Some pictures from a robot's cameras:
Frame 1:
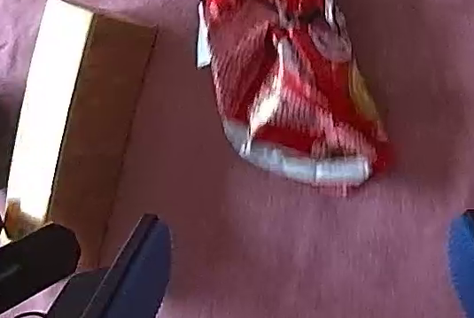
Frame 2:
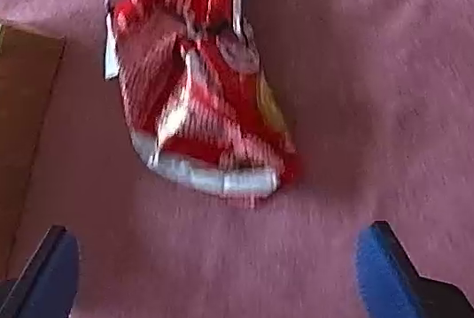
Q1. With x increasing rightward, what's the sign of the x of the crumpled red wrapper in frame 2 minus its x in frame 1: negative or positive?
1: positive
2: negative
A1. 2: negative

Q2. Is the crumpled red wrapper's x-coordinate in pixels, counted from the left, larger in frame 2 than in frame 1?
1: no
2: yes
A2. 1: no

